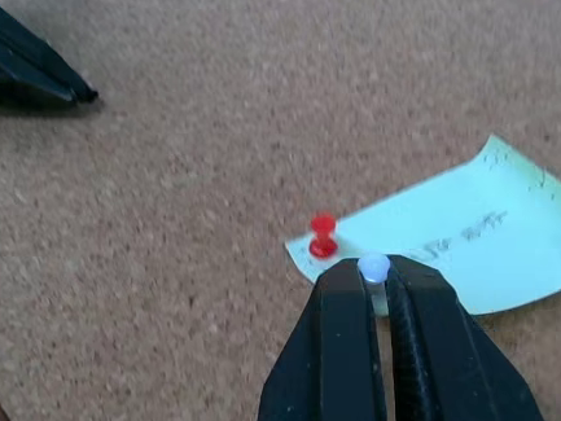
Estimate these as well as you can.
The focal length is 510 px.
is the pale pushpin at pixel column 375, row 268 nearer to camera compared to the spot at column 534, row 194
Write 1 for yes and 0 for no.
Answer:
1
